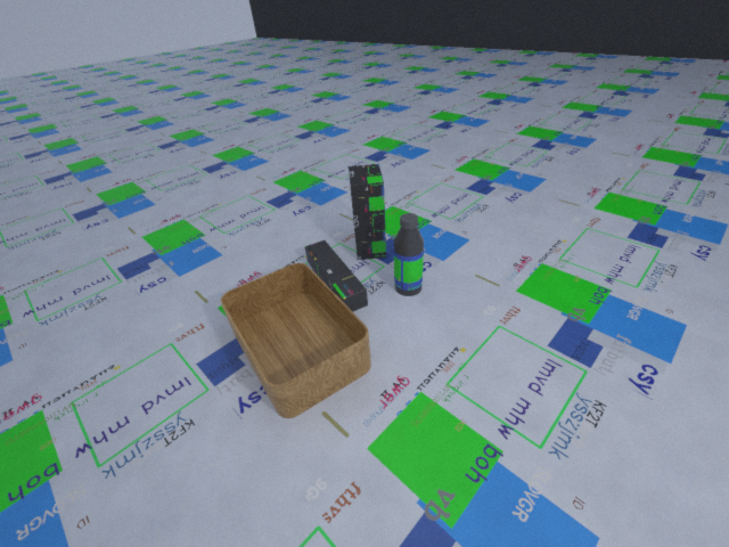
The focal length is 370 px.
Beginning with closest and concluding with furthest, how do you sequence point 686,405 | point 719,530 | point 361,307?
point 719,530 < point 686,405 < point 361,307

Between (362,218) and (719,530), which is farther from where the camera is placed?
(362,218)

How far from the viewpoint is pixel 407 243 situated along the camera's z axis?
611 millimetres

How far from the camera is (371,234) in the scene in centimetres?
73.8

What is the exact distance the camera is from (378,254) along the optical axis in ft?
2.529

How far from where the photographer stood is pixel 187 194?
109.5 cm

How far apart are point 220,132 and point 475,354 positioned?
4.803 ft

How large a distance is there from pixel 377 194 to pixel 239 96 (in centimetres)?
180.9

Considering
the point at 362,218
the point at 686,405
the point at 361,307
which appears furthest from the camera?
the point at 362,218

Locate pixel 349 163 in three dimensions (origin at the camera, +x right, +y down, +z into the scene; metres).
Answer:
(-0.050, -0.361, 1.200)

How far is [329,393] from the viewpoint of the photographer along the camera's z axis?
0.521m

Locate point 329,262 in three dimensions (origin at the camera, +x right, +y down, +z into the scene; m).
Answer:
(-0.067, -0.021, 0.709)

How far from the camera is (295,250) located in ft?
2.700

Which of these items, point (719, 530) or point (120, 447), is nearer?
point (719, 530)

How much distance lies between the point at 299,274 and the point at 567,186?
0.767 metres

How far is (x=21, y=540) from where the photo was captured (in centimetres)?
40.6

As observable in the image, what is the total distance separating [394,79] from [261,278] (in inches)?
77.69

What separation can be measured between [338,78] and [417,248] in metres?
2.095

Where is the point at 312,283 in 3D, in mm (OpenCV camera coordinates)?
(-93, 17, 655)

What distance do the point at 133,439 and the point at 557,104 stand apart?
72.03 inches

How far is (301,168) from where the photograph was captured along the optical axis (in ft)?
3.926

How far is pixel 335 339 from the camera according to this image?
23.79 inches
